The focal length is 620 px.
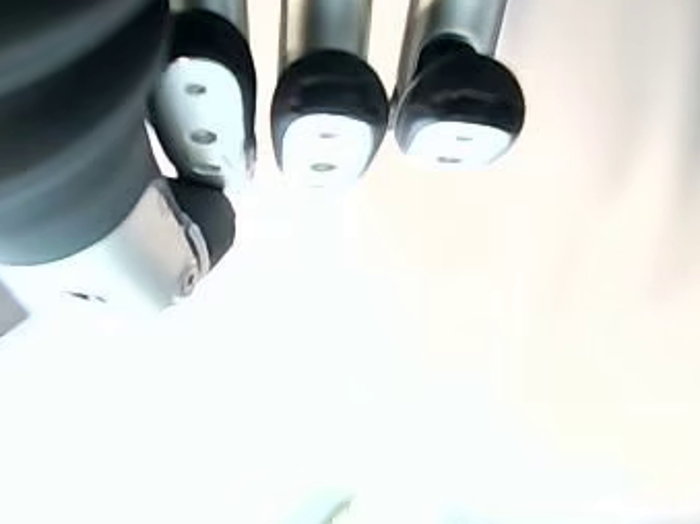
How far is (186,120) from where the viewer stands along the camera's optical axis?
11.8 cm

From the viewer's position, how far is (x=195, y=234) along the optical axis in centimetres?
11.8

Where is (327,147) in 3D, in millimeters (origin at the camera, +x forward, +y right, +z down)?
(124, -5, -23)

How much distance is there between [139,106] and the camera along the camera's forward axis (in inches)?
2.78

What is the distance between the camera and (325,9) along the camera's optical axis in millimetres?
116

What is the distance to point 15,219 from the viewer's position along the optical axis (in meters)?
0.068

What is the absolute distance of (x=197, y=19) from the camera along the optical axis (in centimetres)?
11.4

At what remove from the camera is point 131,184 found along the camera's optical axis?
0.077m

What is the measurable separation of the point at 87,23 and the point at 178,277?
6.2 centimetres

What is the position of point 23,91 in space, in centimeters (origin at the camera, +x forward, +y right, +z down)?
(5.6, -3.1, -1.6)

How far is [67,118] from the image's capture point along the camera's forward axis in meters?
0.060

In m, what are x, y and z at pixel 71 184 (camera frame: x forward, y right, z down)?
(0.067, -0.031, -0.009)

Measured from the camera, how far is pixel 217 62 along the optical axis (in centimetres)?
11.3
